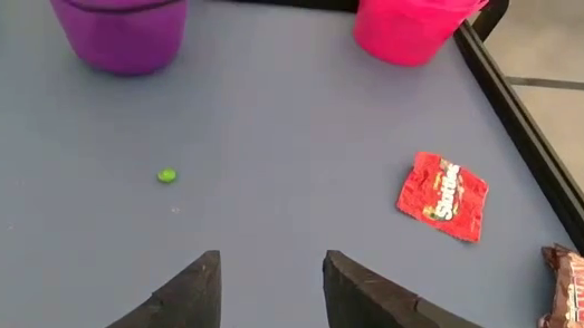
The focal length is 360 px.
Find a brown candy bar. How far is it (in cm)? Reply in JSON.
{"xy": [567, 325], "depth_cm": 26.6}
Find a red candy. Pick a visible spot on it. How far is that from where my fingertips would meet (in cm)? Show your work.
Where the fingertips would meet: at (275, 263), depth ≈ 10.9 cm
Red candy: at (443, 194), depth ≈ 32.9 cm
Ahead = object depth − fingertip depth = 32.9 − 10.9 = 22.0 cm
Right of the fingertips ≈ 17.5 cm
Down from the fingertips ≈ -2.6 cm
Straight-line distance = √(ahead² + right² + down²) = √(22.0² + 17.5² + (-2.6)²) = 28.2 cm
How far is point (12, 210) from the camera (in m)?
0.279
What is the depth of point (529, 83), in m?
1.986
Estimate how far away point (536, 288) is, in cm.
30.1
